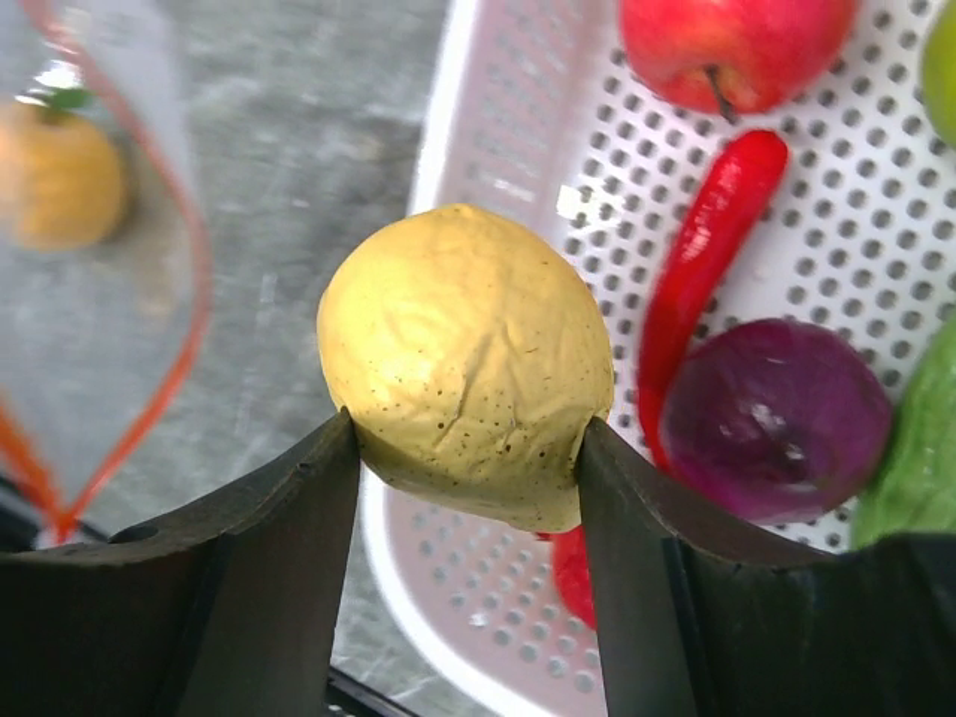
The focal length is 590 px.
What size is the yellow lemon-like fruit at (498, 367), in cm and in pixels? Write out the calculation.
Physical size ~ 7.3 cm
Edge pixels: (318, 313), (611, 402)
Size in pixels = sqrt((611 - 318)**2 + (402 - 313)**2) = 306 px
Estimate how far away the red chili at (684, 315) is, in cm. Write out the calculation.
Physical size ~ 12.4 cm
Edge pixels: (641, 426), (759, 130)
Size in pixels = sqrt((759 - 641)**2 + (426 - 130)**2) = 319 px
Distance from the camera = focal length * physical size / size in pixels = 590 * 12.4 / 319 = 22.9 cm
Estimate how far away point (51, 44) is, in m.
0.370
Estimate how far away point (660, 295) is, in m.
0.236
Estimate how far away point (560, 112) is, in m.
0.258
